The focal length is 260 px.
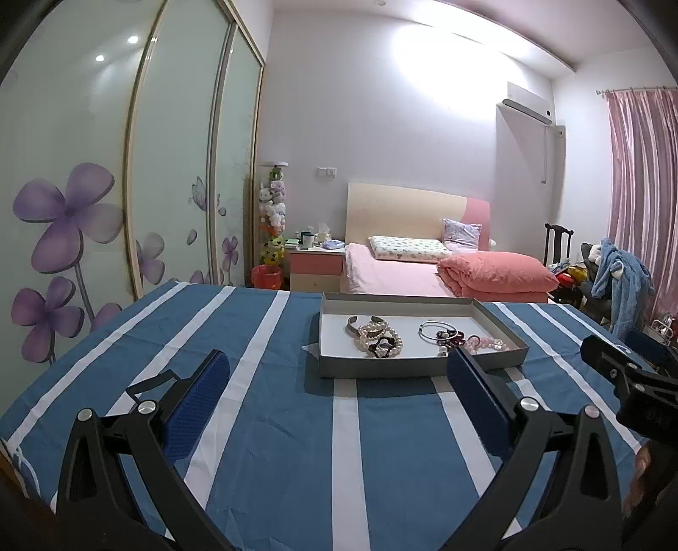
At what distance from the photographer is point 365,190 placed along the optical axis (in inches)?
88.50

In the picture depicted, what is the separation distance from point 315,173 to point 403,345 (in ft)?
7.00

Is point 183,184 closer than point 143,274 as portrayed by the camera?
No

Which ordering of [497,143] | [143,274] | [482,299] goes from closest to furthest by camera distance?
[143,274] → [482,299] → [497,143]

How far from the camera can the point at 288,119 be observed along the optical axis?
6.806 feet

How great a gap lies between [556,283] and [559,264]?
1151 millimetres

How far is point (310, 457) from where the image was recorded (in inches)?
7.74

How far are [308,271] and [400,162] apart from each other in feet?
4.30

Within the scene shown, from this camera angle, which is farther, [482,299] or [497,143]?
[497,143]

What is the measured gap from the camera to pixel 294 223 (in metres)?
2.36

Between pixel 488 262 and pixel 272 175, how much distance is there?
1786 mm

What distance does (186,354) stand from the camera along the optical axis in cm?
31.7

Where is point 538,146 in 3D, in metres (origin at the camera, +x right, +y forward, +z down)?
(2.388, 2.139, -1.528)

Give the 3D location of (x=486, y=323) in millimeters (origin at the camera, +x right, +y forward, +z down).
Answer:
(288, 446, 94)

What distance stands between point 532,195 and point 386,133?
1.84 meters

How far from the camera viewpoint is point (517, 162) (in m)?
2.21

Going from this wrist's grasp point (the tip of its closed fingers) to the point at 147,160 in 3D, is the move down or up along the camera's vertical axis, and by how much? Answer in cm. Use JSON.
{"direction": "up", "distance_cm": 50.6}

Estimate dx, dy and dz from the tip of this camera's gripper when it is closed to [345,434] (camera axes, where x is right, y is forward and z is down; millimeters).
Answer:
(8, 97, 124)

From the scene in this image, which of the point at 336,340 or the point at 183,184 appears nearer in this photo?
the point at 336,340

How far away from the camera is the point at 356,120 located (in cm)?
210.2

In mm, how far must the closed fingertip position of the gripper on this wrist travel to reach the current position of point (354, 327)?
312

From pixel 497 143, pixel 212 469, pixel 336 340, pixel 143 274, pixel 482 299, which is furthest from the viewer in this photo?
pixel 497 143

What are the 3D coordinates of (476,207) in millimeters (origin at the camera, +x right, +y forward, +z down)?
(1371, 2288, -670)

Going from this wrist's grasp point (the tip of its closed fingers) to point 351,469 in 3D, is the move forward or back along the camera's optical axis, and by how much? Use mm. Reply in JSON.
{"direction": "forward", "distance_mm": 56}

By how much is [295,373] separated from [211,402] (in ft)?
0.79

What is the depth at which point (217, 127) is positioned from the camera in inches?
51.19

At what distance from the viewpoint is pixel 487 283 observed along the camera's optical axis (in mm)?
1234
